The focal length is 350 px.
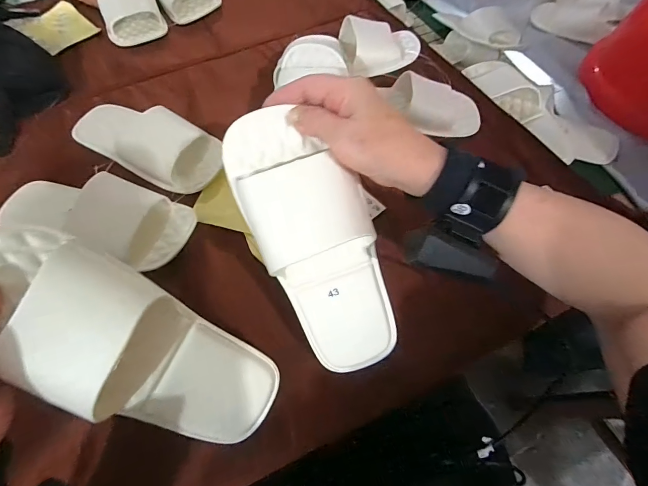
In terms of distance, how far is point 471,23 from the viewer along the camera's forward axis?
2.221ft

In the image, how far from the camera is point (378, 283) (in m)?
0.33

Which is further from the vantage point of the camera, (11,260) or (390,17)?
(390,17)

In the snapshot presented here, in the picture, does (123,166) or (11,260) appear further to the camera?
(123,166)

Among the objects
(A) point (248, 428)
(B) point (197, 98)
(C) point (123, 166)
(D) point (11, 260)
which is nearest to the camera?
(D) point (11, 260)

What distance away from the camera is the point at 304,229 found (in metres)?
0.28

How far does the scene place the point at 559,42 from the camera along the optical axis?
782mm

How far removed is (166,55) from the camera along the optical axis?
61.6cm

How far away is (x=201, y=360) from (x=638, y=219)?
0.55m

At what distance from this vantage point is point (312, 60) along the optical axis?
48.0cm

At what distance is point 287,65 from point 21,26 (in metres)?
0.55

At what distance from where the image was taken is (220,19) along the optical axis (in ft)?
2.15

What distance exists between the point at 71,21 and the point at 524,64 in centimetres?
88.4

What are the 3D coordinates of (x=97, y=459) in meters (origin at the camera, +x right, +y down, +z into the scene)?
(-0.206, 0.196, 0.313)

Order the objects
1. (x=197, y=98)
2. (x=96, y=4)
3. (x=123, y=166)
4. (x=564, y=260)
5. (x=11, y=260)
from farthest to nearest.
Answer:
(x=96, y=4) → (x=197, y=98) → (x=123, y=166) → (x=564, y=260) → (x=11, y=260)

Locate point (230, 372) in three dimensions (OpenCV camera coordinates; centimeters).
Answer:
(-8.0, 11.1, 29.9)

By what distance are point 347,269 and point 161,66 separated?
20.94 inches

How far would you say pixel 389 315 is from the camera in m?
0.34

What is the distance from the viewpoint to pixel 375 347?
339 millimetres

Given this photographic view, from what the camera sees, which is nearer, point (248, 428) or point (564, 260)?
point (564, 260)

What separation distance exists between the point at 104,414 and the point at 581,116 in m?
0.80

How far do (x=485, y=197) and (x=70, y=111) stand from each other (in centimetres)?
61.0

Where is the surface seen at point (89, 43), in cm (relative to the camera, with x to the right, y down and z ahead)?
(-42.0, -35.6, 60.0)
